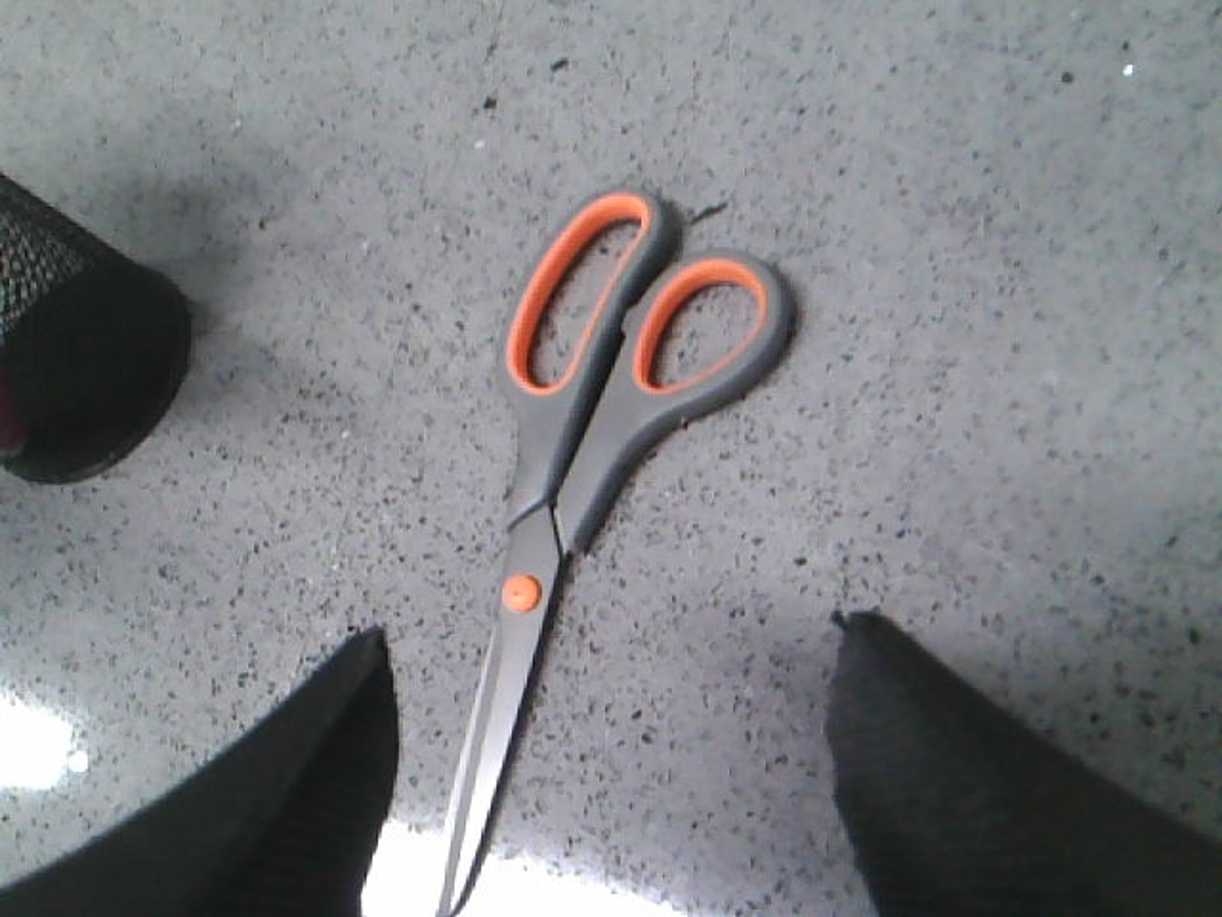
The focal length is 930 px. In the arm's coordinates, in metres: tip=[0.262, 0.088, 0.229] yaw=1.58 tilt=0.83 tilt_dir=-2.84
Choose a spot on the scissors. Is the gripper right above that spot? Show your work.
Scissors: at (587, 425)
Spot straight below the gripper: (775, 767)
Gap right in the picture ~ -0.041 m
Gap up in the picture ~ 0.089 m
Picture right, in the arm's axes = (cos(yaw), sin(yaw)) = (cos(1.58), sin(1.58)) = (-0.009, 1.000)
Picture up, in the arm's axes = (-sin(yaw), cos(yaw)) = (-1.000, -0.009)
Move = gap right * picture right + gap up * picture up = -0.041 * (-0.009, 1.000) + 0.089 * (-1.000, -0.009) = (-0.089, -0.042) m
Goal = tip + move = (0.262, 0.088) + (-0.089, -0.042) = (0.173, 0.046) m
Length of the move = sqrt((-0.089)**2 + (-0.042)**2) = 0.098 m
Lined up (within 0.02 m)? 0.098 >= 0.02, so no
